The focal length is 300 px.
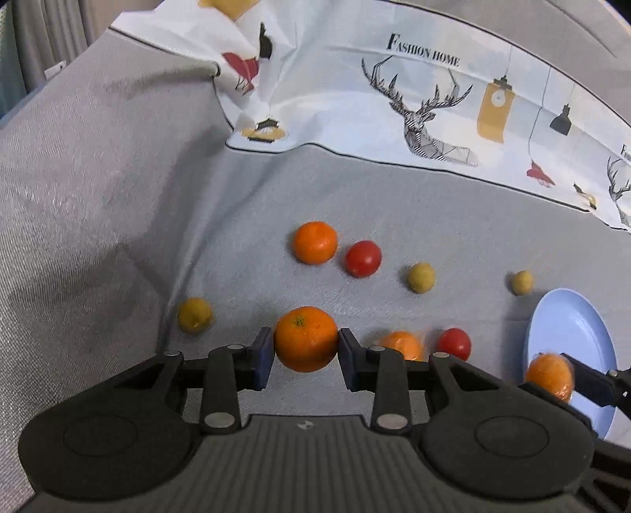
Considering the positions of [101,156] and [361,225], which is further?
[361,225]

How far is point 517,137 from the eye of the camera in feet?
1.345

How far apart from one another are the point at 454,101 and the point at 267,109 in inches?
12.17

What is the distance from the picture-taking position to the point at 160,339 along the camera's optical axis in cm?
20.7

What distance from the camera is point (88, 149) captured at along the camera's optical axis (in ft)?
0.384

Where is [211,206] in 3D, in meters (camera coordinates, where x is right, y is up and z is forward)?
(-0.102, 0.061, 0.294)

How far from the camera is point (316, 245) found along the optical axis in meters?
0.245

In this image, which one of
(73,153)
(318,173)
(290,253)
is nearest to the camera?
(73,153)

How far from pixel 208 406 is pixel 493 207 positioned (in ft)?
1.300

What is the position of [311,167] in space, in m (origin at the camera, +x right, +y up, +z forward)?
(0.003, 0.110, 0.320)

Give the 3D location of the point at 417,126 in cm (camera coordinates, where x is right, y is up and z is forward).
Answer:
(17.1, 21.6, 40.3)

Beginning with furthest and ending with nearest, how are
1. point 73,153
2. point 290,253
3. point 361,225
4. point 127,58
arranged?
point 361,225 > point 290,253 > point 127,58 > point 73,153

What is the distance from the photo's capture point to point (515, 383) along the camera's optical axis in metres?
0.214

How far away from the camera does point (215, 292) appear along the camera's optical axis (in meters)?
0.240

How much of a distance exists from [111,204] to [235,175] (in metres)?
0.207

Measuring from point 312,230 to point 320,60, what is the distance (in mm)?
296

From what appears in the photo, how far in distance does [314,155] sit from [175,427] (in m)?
0.322

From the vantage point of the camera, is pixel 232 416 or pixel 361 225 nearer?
pixel 232 416

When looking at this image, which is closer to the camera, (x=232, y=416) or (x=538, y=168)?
(x=232, y=416)

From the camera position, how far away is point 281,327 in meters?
0.141

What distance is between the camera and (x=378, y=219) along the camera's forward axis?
0.978 ft

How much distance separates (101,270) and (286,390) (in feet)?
0.493

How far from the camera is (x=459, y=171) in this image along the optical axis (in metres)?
0.360
